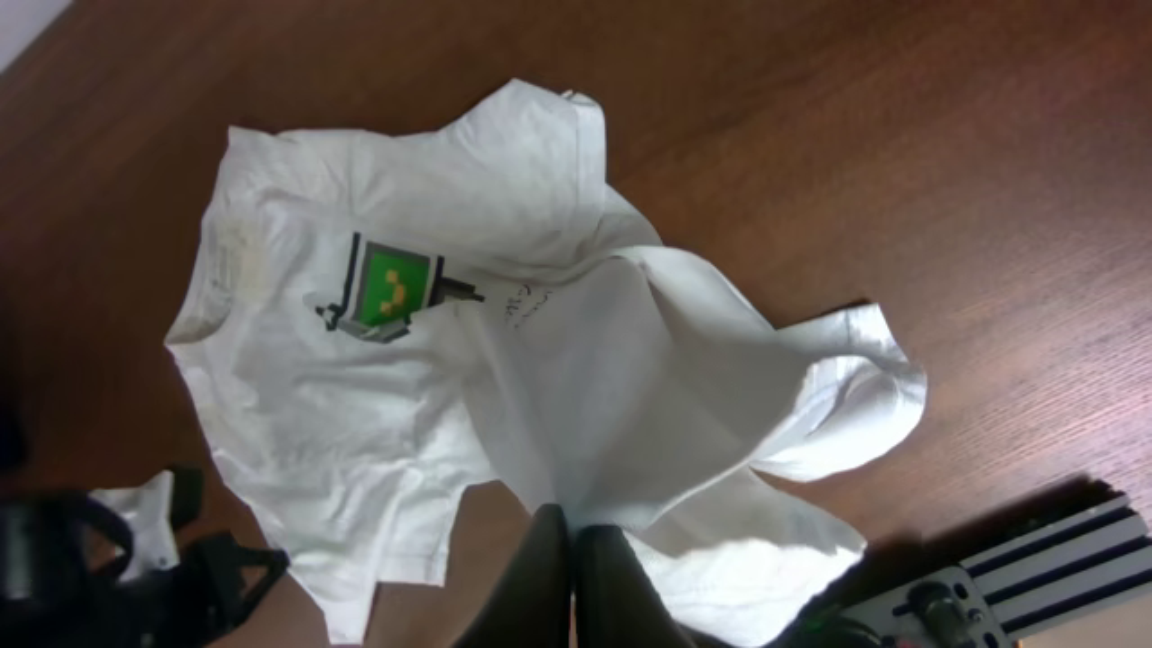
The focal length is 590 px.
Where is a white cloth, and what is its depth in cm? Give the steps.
Location: (450, 411)
Endpoints: (177, 359), (911, 366)
Span in the image = sqrt((911 - 177)^2 + (366 - 359)^2) = 734 px
Physical span ≈ 57.3 cm
Distance = focal length * physical span / span in the image = 590 * 57.3 / 734 = 46.1 cm
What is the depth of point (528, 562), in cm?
7.2
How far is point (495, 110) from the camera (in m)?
0.42
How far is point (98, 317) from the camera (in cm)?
54.6
